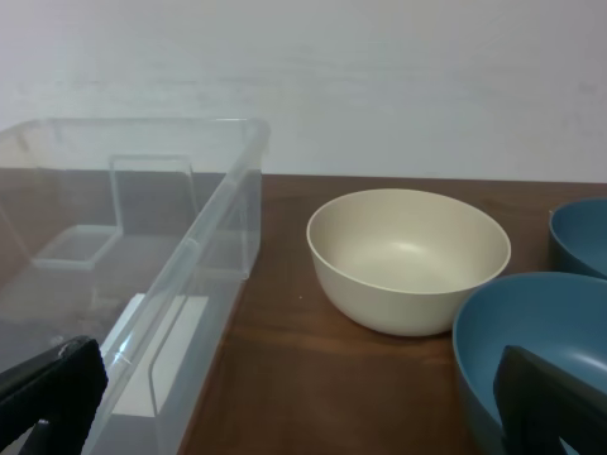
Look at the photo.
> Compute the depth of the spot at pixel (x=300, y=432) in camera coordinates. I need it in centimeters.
26.4 centimeters
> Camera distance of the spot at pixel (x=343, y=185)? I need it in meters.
0.587 meters
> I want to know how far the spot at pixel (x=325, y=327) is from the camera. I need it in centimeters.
34.4 centimeters
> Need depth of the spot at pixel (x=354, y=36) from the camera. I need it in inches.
20.3 inches
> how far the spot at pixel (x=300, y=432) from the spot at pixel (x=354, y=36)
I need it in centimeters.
45.6 centimeters
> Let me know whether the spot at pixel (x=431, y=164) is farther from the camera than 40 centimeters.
yes
